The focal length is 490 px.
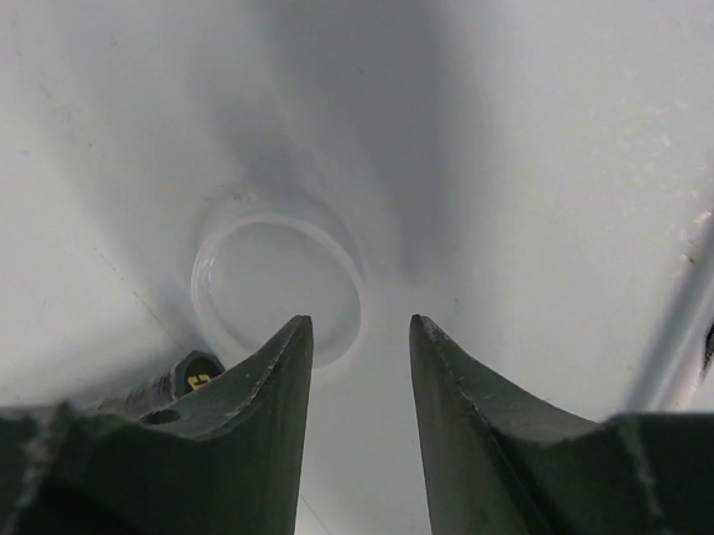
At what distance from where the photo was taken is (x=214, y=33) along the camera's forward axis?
15.4cm

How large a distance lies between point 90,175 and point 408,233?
124mm

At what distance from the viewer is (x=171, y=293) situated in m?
0.194

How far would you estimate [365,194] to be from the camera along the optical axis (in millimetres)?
157

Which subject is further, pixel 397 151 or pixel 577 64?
pixel 397 151

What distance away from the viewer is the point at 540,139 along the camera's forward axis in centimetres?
13.6

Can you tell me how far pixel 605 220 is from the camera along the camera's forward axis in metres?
0.138

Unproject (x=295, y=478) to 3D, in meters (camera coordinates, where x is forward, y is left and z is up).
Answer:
(0.114, 0.014, -0.049)

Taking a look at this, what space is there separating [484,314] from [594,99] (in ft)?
0.231

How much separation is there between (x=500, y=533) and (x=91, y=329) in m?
0.204

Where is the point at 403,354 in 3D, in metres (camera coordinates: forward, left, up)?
(0.172, -0.016, -0.031)

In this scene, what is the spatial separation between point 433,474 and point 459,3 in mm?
119

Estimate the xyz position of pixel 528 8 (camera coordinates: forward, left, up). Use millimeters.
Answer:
(127, -45, 68)

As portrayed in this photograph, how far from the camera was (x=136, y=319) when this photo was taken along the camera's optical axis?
0.205 m

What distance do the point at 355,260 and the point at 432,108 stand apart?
0.055 meters

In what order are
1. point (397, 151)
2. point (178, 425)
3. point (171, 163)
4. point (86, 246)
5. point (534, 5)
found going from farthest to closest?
point (86, 246)
point (171, 163)
point (397, 151)
point (534, 5)
point (178, 425)

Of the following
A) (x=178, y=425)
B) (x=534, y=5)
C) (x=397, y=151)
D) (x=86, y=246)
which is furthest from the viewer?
(x=86, y=246)

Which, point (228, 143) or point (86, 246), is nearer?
point (228, 143)

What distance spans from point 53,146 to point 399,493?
0.191 metres

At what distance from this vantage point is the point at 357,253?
0.165 meters

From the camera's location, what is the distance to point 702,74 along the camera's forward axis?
0.394ft

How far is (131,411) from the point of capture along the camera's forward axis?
19.3 cm
